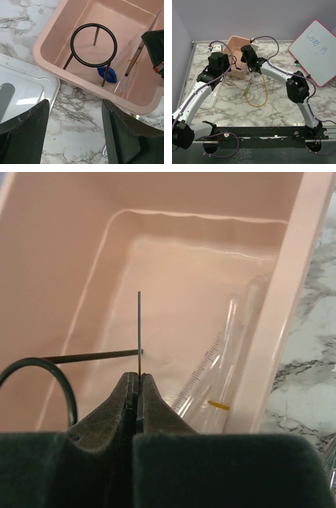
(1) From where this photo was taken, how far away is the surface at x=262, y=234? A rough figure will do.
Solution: ~25 cm
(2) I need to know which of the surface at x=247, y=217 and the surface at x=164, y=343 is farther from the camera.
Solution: The surface at x=164, y=343
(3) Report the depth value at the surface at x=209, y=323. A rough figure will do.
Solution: ~28 cm
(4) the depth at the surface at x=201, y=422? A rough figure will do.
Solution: ~26 cm
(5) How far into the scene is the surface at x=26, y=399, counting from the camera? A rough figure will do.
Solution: ~27 cm
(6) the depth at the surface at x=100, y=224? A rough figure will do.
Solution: ~29 cm
